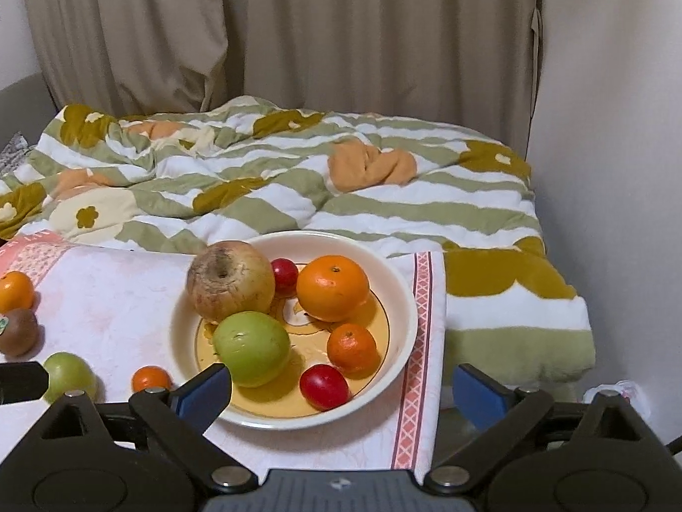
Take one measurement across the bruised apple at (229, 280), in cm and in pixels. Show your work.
Actual size ≈ 7.1 cm
Endpoints: (185, 290), (272, 271)
Size in the image = √((272 - 185)² + (290 - 271)²) = 89 px
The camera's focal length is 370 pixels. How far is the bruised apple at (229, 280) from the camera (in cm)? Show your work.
Distance = focal length × actual size / size in the image = 370 × 7.1 / 89 = 29.5 cm
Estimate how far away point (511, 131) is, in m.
1.15
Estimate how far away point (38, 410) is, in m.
0.24
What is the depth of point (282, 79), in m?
1.27
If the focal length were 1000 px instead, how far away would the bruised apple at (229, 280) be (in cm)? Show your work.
Distance = focal length × actual size / size in the image = 1000 × 7.1 / 89 = 79.8 cm
